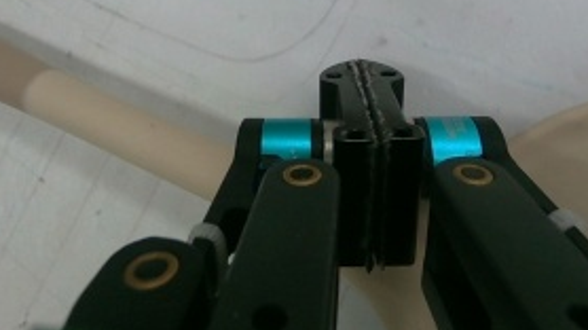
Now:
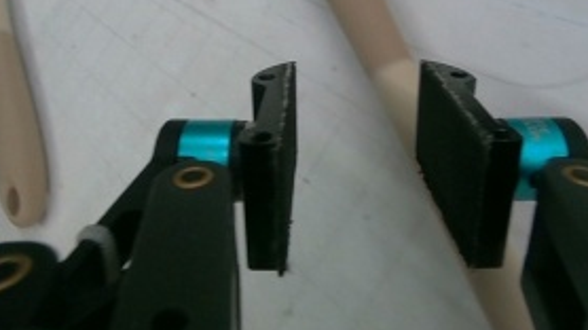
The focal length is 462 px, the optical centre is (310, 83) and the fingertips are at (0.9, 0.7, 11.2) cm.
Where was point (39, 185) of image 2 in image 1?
out of view
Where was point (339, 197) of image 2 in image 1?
[72, 194]
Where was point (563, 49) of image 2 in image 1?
[274, 20]
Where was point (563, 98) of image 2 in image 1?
[271, 70]
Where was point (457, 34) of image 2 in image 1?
[183, 9]
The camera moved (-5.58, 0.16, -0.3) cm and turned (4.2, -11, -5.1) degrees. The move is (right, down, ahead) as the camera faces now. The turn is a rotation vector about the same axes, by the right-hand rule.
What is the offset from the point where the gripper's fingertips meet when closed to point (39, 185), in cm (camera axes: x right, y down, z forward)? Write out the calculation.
Same point in image 1: out of view, so can't triangulate
Estimated depth ~ 20.8 cm
Right of the camera ~ -12.4 cm
Down from the camera ~ 4.6 cm
From the fingertips = (right, down, depth) - fingertips = (-12.4, 4.6, 20.8) - (0.9, 0.7, 11.2) = (-13.3, 3.9, 9.6) cm
Between the fingers? no
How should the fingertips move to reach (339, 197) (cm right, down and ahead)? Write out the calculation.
Same point in image 1: (72, 194)
Lens distortion: small
Corrected for the turn = (72, 194) rotated by (-4.2, 11, 5.1) degrees = (163, 204)
Parallax in x = 163 - 339 = -176 px
Pixels from centre = 163 - 310 = -147 px
Depth = (focal length * move right - pixels from centre * move ahead) / parallax = (462 * (-5.58) - (-147) * (-0.3)) / (-176) = (-2577.96 - 44.1) / (-176) = -2622.06 / (-176) = 14.9 cm
Right of the camera = (x - centre x) * depth / focal length = (339 - 310) * 14.9 / 462 = 0.9 cm
Down from the camera = (y - centre y) * depth / focal length = (197 - 83) * 14.9 / 462 = 3.7 cm
From the fingertips = (right, down, depth) - fingertips = (0.9, 3.7, 14.9) - (0.9, 0.7, 11.2) = (0.0, 3.0, 3.7) cm
Between the fingers? no
